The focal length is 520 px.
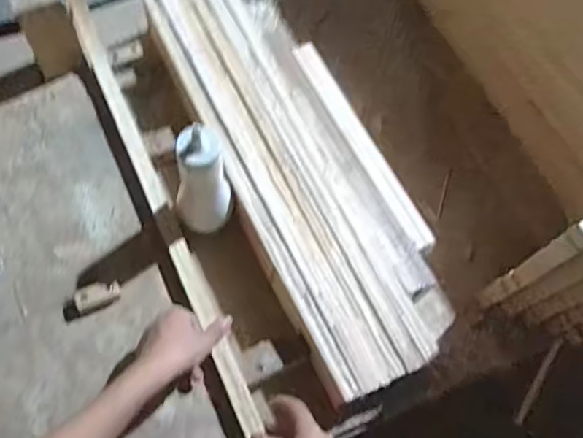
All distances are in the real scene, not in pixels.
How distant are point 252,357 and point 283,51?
0.42 metres

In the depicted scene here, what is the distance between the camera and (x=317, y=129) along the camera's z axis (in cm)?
67.3

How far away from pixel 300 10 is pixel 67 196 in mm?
489

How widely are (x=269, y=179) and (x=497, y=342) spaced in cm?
34.0

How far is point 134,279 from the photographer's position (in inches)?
23.22

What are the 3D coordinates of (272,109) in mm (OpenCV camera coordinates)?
(-27, -140, 674)

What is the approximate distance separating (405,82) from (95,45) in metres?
0.45

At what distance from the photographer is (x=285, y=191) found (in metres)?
0.62

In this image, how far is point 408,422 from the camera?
1.40m

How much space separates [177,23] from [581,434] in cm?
136.9

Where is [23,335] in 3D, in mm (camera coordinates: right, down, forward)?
(-307, 133, 551)

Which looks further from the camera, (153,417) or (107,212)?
(107,212)

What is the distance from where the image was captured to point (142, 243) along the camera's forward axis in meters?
0.61

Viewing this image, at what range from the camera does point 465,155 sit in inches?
30.05

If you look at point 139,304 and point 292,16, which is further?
point 292,16

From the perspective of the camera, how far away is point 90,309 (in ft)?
1.84

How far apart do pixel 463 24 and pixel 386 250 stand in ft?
1.25

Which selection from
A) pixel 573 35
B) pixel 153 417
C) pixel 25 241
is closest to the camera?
pixel 153 417

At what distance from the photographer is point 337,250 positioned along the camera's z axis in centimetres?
60.3

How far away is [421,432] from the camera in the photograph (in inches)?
54.89

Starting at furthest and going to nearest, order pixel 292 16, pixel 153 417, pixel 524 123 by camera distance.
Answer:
pixel 292 16 > pixel 524 123 > pixel 153 417

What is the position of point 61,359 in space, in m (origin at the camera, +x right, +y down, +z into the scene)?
(-0.258, 0.158, 0.543)

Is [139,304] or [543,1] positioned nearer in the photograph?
[139,304]
